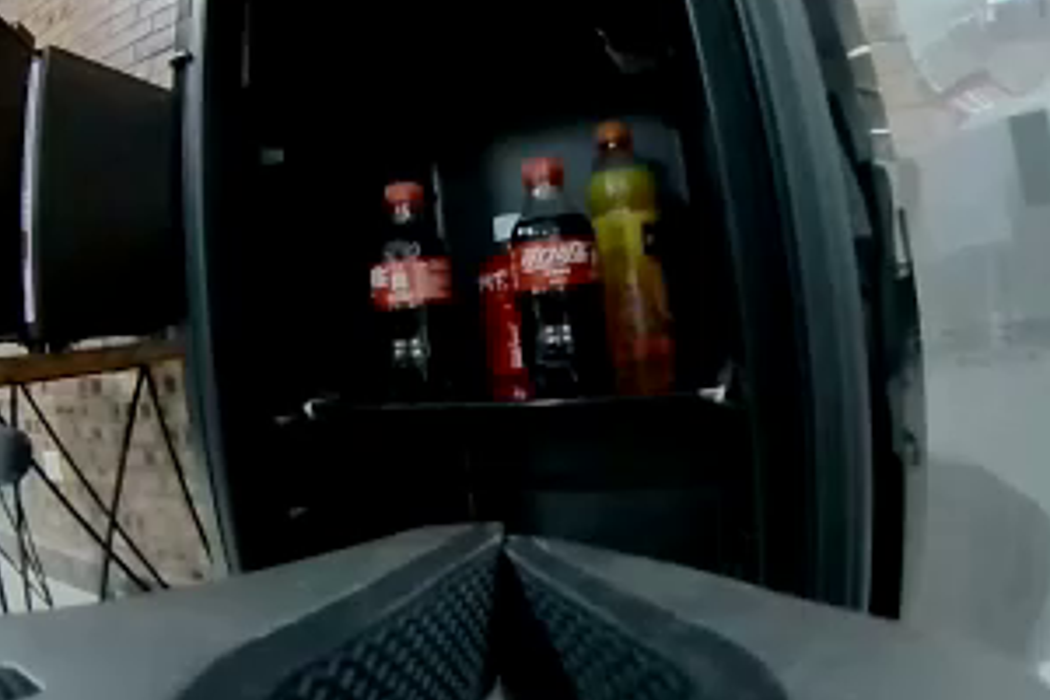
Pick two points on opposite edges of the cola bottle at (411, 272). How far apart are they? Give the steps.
Real size ≈ 16.4 cm
Opposite edges: (411, 183), (411, 400)
Size in the image = 400 - 183 = 217 px
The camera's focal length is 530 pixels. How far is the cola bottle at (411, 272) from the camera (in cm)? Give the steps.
Depth = focal length × real size / size in the image = 530 × 16.4 / 217 = 40.1 cm
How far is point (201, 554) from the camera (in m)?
1.081
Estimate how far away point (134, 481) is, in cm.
113.9
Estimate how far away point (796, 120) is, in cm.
13.3
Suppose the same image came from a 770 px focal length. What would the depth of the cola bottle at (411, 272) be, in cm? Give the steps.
Depth = focal length × real size / size in the image = 770 × 16.4 / 217 = 58.2 cm
